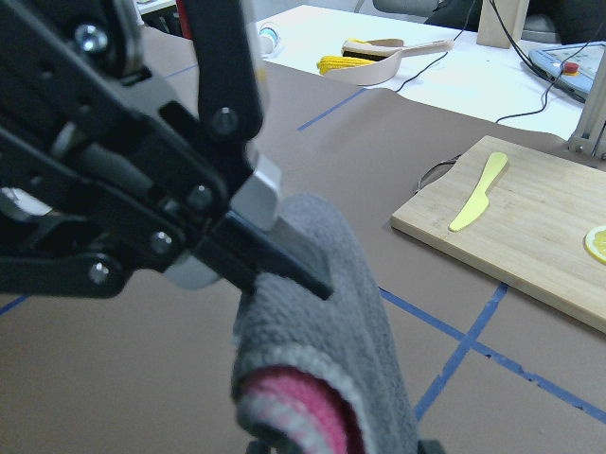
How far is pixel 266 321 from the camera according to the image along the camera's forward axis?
11.0 centimetres

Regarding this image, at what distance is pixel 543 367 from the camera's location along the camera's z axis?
37.7cm

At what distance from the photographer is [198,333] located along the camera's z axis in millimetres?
434

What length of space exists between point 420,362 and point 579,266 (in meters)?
0.198

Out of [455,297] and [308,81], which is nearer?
[455,297]

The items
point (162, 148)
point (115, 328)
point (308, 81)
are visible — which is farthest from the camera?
point (308, 81)

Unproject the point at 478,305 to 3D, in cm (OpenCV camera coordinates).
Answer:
(17.2, 7.9, 43.2)

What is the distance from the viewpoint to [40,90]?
91 millimetres

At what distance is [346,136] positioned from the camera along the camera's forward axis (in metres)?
0.699

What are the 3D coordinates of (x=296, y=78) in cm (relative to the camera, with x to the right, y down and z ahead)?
(-1.5, -30.1, 89.2)

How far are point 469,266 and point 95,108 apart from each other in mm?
445

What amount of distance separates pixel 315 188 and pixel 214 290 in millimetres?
208

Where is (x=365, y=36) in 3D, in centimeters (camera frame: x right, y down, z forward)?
(19.0, -58.3, 134.7)

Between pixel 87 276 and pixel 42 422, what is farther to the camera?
pixel 42 422

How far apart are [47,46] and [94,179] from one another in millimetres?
31

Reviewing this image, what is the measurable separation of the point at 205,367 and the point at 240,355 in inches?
12.70

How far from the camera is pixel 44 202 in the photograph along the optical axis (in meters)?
0.104

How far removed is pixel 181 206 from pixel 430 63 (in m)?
1.182

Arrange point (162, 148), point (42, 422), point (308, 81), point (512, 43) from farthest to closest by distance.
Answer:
point (512, 43)
point (308, 81)
point (42, 422)
point (162, 148)

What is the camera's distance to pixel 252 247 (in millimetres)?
118

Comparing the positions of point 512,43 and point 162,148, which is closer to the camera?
point 162,148

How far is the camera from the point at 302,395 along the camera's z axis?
0.102 m

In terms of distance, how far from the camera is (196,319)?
17.61 inches
